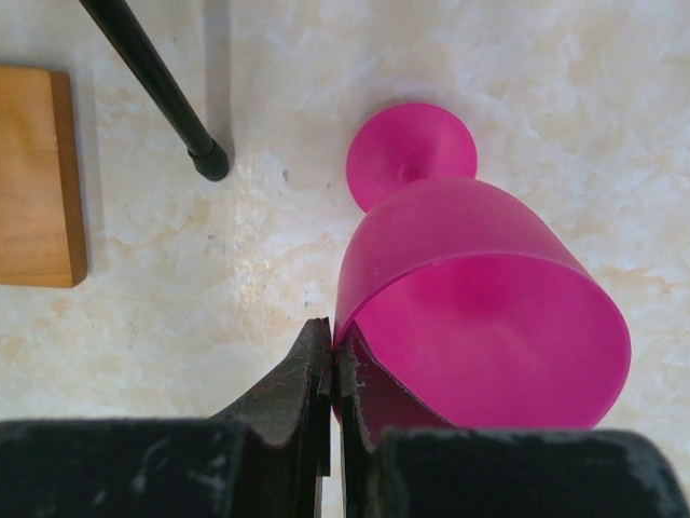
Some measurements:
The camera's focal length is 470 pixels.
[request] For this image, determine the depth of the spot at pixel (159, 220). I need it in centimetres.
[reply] 28.2 centimetres
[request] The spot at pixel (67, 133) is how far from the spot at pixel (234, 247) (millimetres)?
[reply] 110 millimetres
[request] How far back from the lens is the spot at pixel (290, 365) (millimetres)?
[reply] 101 millimetres
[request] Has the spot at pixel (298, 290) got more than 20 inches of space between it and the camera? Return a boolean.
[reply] false
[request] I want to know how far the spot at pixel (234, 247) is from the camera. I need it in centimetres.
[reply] 28.9 centimetres
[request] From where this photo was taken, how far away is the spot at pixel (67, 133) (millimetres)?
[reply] 256 millimetres
